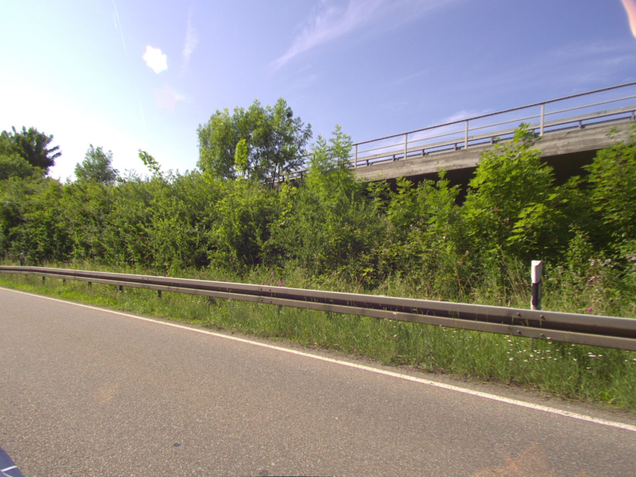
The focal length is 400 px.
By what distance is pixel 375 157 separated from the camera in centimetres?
1810

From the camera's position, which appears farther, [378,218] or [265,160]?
[265,160]

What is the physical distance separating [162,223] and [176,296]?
5.48 m

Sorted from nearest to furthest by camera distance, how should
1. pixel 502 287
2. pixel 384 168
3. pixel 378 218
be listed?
1. pixel 502 287
2. pixel 378 218
3. pixel 384 168

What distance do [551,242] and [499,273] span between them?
1.76 metres

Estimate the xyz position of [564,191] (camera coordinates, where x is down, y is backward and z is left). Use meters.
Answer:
(-1.01, -9.06, -5.37)

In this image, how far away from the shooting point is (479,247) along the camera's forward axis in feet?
31.9

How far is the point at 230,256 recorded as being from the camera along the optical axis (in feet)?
37.5

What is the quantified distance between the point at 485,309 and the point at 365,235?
3.31 m

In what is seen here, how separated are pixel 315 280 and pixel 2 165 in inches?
1360

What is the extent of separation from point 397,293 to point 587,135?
871cm

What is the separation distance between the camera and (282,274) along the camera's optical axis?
10251 millimetres

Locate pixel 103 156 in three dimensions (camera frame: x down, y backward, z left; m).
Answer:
(-5.40, -25.77, 14.44)

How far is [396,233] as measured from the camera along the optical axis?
10.0 m

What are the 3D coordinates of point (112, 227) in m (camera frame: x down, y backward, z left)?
(-0.47, -16.48, 8.84)

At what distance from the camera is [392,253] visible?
9.03 m

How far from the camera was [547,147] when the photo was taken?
13.0m

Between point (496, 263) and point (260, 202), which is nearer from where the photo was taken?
point (496, 263)

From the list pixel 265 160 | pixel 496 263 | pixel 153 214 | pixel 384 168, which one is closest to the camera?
pixel 496 263

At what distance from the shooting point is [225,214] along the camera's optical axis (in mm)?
11820

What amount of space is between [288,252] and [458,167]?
24.3ft

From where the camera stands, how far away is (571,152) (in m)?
12.5

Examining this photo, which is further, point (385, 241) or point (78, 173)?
point (78, 173)
